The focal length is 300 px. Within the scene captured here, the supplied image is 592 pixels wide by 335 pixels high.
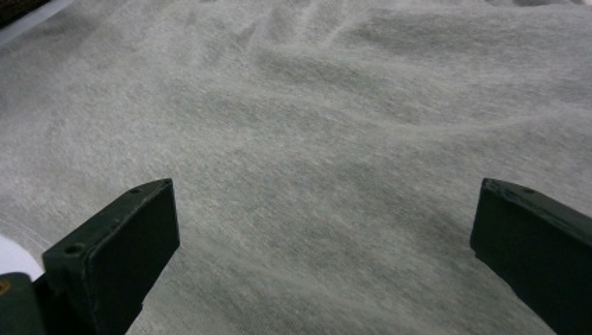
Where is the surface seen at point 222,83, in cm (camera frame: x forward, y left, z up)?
(20.3, 4.9, 5.6)

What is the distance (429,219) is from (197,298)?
0.104 m

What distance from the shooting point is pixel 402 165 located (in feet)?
0.478

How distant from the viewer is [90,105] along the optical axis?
215 mm

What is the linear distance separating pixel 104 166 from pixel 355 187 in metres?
0.147

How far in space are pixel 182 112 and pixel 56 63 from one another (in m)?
0.154

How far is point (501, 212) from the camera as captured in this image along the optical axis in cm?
7.6

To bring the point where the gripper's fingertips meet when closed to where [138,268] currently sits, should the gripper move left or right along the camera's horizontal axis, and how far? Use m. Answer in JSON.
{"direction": "left", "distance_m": 0.046}

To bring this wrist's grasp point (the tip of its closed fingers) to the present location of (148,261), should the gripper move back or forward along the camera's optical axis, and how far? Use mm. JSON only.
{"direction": "back", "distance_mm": 37}

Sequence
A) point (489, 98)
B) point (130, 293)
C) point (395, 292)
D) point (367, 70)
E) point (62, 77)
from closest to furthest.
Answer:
point (130, 293), point (395, 292), point (489, 98), point (367, 70), point (62, 77)

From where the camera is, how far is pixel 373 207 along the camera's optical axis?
0.449 feet

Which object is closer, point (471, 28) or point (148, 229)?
point (148, 229)

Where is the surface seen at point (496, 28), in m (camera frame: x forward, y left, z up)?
(0.186, -0.124, 0.086)

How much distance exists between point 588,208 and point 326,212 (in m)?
0.104

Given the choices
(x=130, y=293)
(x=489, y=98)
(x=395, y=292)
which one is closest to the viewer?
(x=130, y=293)

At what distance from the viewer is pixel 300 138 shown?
0.166 meters

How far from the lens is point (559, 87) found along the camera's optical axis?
154mm

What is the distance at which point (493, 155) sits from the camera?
14.0 cm

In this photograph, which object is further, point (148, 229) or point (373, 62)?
point (373, 62)

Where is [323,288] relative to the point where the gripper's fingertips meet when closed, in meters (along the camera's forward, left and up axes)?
(0.009, -0.002, -0.042)

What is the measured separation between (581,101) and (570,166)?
0.042 meters

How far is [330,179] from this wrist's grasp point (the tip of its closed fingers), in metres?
0.037

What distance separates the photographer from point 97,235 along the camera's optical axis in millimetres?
62

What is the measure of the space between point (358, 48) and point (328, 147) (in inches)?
3.23

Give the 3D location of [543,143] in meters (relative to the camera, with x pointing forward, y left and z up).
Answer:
(0.139, -0.115, 0.011)

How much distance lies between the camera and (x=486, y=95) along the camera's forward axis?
0.524 feet

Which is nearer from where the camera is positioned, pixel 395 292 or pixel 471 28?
pixel 395 292
